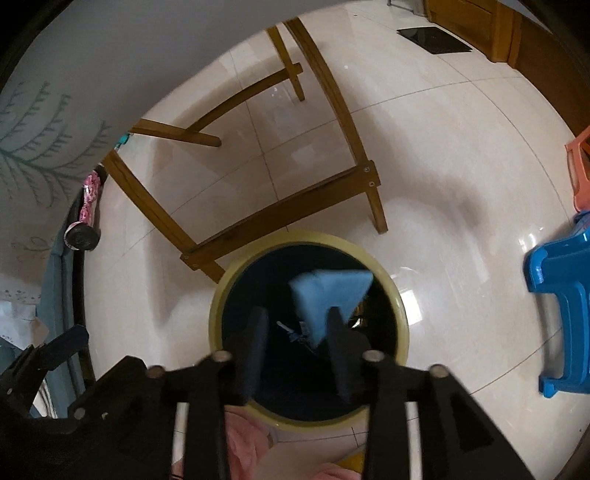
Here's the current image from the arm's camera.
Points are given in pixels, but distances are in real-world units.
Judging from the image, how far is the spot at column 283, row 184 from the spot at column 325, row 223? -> 16.2 cm
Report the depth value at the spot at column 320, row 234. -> 25.4 cm
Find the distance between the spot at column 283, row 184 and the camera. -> 57.2 cm
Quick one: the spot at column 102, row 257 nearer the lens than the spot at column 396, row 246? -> no
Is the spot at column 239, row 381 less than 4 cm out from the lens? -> no
